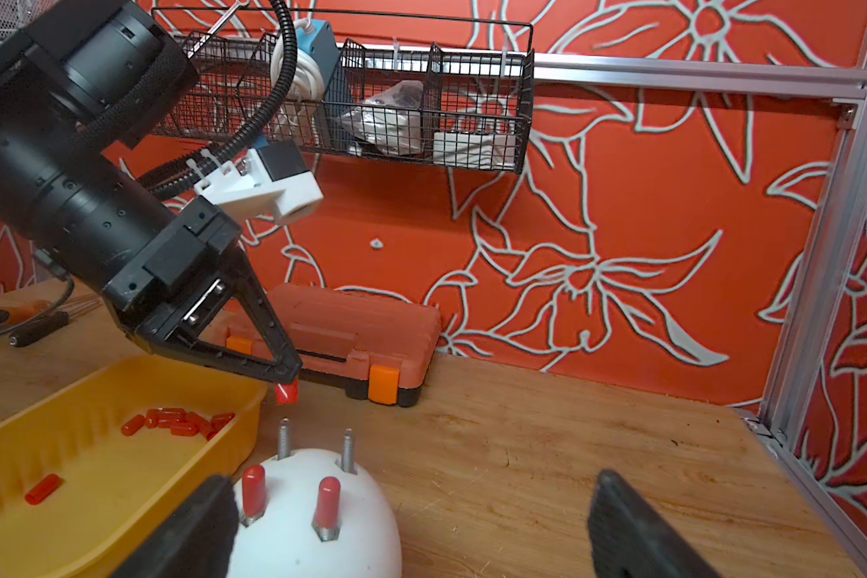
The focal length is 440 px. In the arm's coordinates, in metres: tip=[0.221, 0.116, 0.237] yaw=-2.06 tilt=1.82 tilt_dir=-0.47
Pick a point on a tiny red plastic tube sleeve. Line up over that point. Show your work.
Tiny red plastic tube sleeve: at (51, 482)
Going straight down, the gripper lands: below the image
Offset right in the image ≈ -0.290 m
Offset up in the image ≈ 0.242 m
Image right, in the arm's axes = (cos(yaw), sin(yaw)) = (cos(-2.06), sin(-2.06)) = (-0.470, -0.883)
Image up, in the arm's axes = (-sin(yaw), cos(yaw)) = (0.883, -0.470)
Move = offset right × image right + offset up × image up = -0.290 × (-0.470, -0.883) + 0.242 × (0.883, -0.470) = (0.350, 0.142) m
Target = tip + move = (0.221, 0.116) + (0.350, 0.142) = (0.571, 0.258) m
Length of the move = √(0.350² + 0.142²) = 0.378 m
Lined up to begin with (within 0.02 m)? 0.378 ≥ 0.02, so no
